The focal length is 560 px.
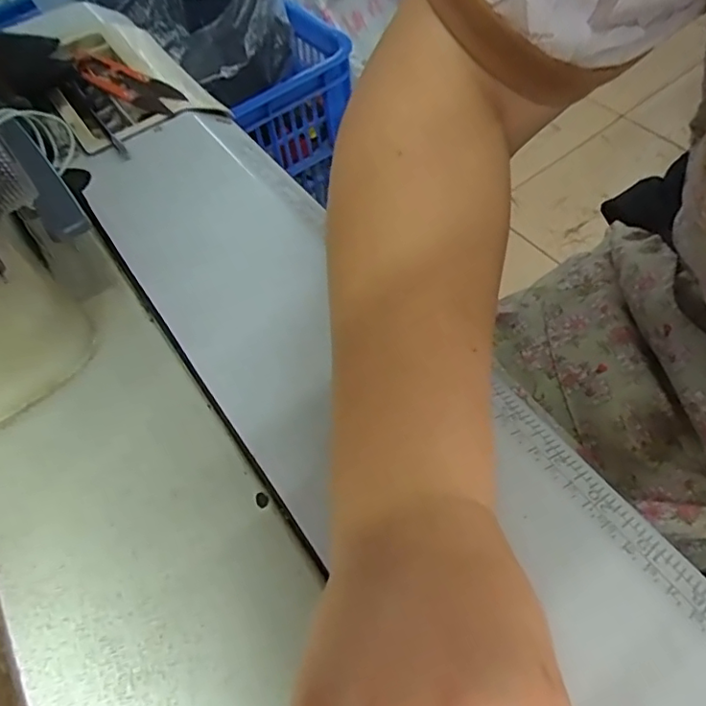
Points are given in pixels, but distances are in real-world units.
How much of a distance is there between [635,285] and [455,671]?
1.099 ft

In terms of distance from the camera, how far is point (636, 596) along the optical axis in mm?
206

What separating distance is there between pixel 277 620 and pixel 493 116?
0.221 meters

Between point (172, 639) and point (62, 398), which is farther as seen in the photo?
point (62, 398)

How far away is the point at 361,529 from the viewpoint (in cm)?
18.5

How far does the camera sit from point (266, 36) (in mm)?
711

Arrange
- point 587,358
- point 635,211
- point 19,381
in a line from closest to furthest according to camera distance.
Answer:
point 19,381 < point 587,358 < point 635,211

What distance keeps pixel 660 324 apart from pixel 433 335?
0.763ft

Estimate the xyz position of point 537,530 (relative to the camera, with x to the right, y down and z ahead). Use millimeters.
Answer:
(71, 69, 216)

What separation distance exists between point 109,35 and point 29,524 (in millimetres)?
368

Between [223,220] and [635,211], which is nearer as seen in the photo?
[223,220]

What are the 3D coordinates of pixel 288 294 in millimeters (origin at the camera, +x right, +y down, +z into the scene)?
(-34, -31, 291)

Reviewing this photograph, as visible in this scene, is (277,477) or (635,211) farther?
(635,211)

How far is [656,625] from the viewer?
0.654ft

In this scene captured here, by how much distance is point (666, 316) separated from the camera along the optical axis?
0.356 meters

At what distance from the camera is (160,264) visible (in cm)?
31.1

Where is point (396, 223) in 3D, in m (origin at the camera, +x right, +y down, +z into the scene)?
(0.017, -0.052, 0.223)

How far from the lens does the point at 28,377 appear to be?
0.261m

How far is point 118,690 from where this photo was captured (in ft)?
0.664

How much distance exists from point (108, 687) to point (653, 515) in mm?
298

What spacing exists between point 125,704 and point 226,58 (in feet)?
2.345

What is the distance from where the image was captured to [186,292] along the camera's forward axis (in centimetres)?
30.4

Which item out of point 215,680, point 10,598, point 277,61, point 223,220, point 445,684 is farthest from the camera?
point 277,61
